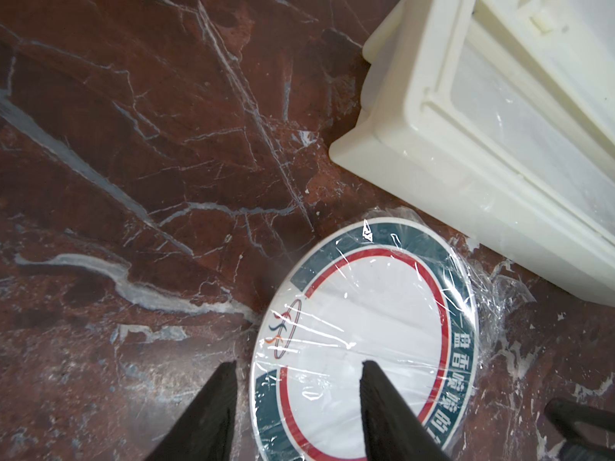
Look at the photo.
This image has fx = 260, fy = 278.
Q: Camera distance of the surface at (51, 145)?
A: 4.7 inches
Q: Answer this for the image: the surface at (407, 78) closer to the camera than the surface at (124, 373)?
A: yes
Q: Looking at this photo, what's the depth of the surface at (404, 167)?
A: 5.7 inches
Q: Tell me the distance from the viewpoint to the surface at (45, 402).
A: 4.8 inches
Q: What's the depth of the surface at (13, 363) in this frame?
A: 4.6 inches
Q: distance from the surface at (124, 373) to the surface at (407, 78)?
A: 7.5 inches
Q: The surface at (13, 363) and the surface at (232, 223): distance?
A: 4.7 inches
